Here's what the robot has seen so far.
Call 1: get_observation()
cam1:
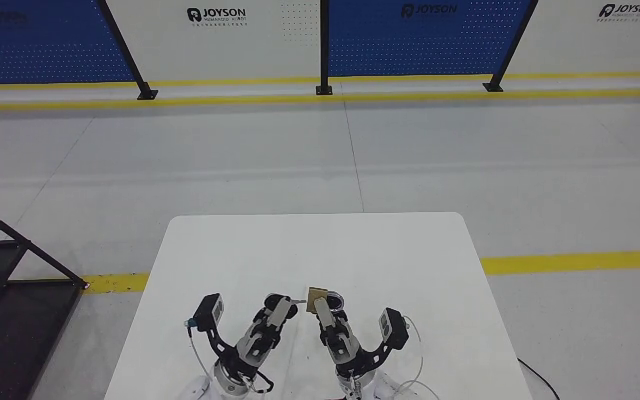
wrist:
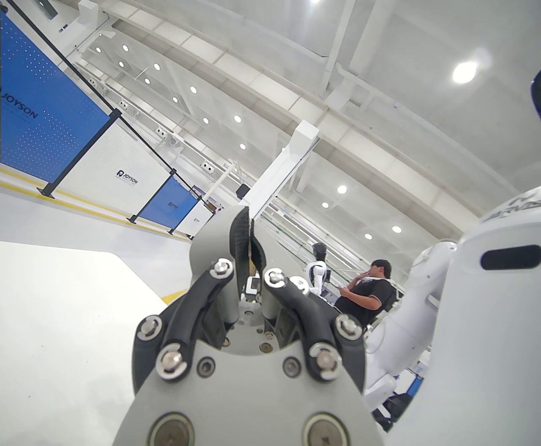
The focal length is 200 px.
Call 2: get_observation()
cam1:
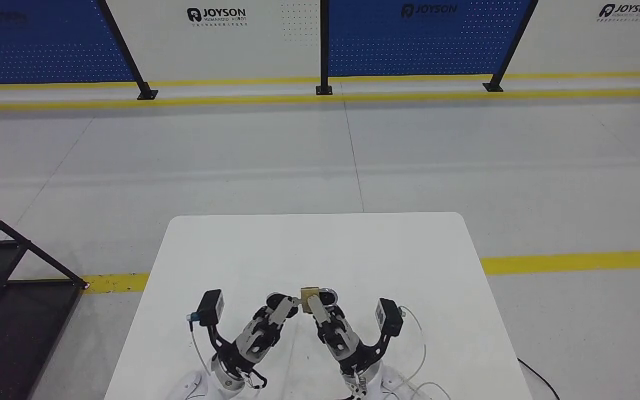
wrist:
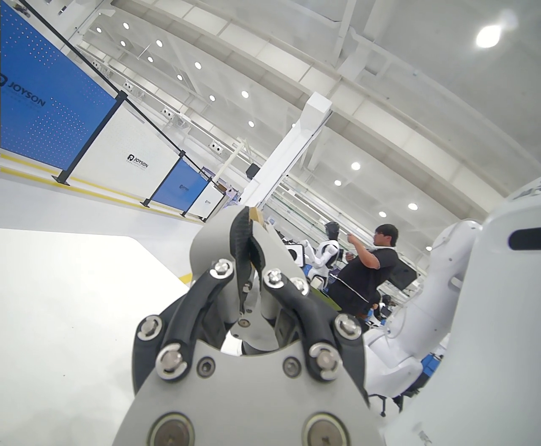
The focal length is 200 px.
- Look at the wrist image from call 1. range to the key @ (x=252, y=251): 14 centimeters
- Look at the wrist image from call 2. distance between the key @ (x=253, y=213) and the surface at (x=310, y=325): 9 centimeters
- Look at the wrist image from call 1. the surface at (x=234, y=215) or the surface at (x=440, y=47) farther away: The surface at (x=440, y=47)
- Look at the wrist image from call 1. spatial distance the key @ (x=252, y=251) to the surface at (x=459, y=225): 727 centimeters
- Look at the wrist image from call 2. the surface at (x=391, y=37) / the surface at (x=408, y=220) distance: 513 centimeters
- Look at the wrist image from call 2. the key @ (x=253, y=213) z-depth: 15 centimeters
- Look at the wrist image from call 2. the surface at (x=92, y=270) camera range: 44 centimeters
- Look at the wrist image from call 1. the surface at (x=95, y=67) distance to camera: 710 centimeters
